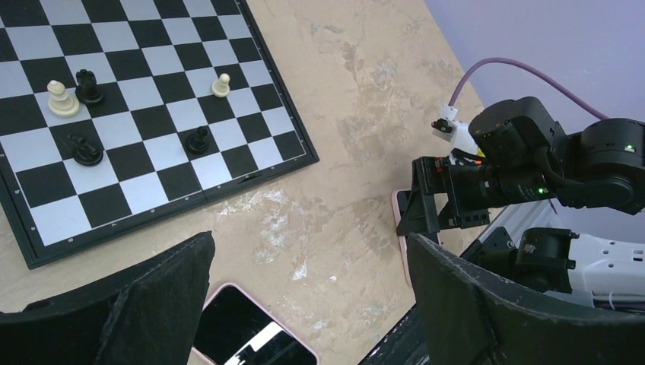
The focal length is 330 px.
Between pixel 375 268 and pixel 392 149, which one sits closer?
pixel 375 268

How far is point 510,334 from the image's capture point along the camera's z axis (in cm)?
6.5

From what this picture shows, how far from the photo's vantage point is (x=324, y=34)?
1.770ft

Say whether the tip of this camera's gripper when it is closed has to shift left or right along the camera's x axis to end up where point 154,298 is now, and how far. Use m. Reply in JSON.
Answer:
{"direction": "left", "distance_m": 0.043}

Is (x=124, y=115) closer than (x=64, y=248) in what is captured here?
No

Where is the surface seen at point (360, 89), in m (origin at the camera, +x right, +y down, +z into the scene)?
(0.056, -0.161, 0.546)

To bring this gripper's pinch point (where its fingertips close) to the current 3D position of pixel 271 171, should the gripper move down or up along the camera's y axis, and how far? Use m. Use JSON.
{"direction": "up", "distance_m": 0.041}

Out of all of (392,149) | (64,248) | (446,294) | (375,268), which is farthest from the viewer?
(392,149)

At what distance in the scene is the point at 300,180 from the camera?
1.461 ft

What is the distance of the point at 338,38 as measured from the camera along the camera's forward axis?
21.70 inches

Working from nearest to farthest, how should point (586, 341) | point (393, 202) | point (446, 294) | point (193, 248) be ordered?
1. point (586, 341)
2. point (446, 294)
3. point (193, 248)
4. point (393, 202)

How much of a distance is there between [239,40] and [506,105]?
0.337 m

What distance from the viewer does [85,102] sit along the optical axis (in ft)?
1.056

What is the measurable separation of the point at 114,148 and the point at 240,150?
0.424ft

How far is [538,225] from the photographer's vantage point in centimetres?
68.0

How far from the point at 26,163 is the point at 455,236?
57.3 cm

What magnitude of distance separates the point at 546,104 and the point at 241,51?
594 millimetres

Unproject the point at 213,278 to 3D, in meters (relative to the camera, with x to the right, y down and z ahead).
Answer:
(-0.127, 0.103, 0.361)

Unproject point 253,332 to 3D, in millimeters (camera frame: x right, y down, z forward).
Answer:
(-81, 162, 357)

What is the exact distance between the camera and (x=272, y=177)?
0.405 m

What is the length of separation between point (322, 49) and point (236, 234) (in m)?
0.328

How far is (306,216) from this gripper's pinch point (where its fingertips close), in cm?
28.9

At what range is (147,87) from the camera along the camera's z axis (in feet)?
1.183

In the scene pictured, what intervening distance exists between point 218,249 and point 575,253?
17.95 inches

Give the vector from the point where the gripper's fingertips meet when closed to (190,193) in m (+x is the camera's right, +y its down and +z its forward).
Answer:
(-0.141, -0.015, 0.205)

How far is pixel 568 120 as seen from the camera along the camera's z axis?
63.2 cm

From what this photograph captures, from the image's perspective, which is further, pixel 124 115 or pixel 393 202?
pixel 393 202
